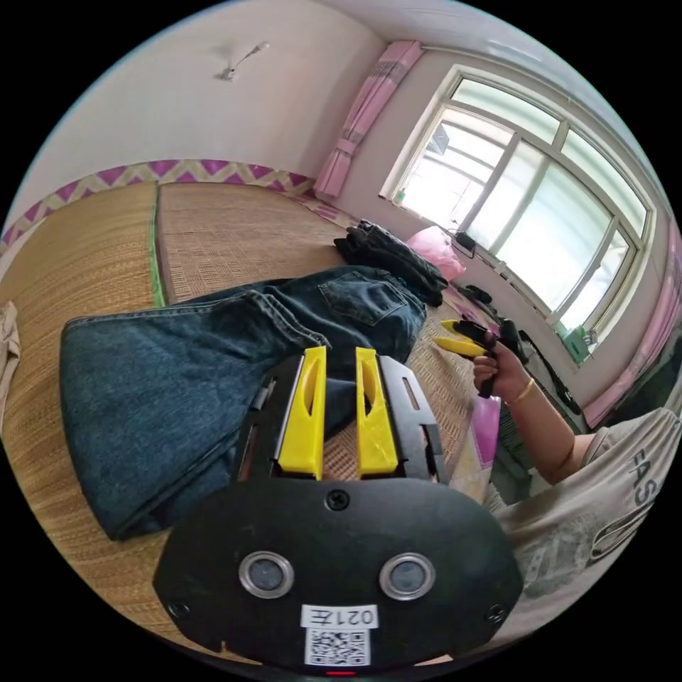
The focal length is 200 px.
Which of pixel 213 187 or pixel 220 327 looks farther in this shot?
pixel 213 187

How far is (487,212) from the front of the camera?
1.407 metres

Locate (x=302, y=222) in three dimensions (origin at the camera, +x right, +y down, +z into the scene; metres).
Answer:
(-0.254, -0.800, 1.115)

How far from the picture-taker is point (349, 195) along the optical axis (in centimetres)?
196.5

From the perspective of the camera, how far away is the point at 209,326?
1.015ft

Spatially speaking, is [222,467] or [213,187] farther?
[213,187]

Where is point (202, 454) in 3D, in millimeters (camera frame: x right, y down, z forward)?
(-175, 132, 191)

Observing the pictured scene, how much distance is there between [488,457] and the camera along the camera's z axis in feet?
1.391

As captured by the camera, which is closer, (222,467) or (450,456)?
(222,467)

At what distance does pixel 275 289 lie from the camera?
17.99 inches

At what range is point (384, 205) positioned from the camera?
1.824 metres

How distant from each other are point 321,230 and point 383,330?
950mm

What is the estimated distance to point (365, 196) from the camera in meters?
1.882

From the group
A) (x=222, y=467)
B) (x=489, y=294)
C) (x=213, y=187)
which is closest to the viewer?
(x=222, y=467)

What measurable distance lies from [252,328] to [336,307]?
221mm

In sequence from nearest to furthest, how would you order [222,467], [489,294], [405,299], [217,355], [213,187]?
[222,467] → [217,355] → [405,299] → [213,187] → [489,294]

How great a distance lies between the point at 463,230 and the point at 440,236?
0.699 meters

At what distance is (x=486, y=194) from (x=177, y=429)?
8.452 feet

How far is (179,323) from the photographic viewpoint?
28.0 cm

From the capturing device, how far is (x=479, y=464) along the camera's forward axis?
1.318 feet

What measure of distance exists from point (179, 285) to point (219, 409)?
1.161ft

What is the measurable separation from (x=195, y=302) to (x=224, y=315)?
78 millimetres

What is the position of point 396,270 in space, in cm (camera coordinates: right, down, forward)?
(24.1, -34.7, 84.0)
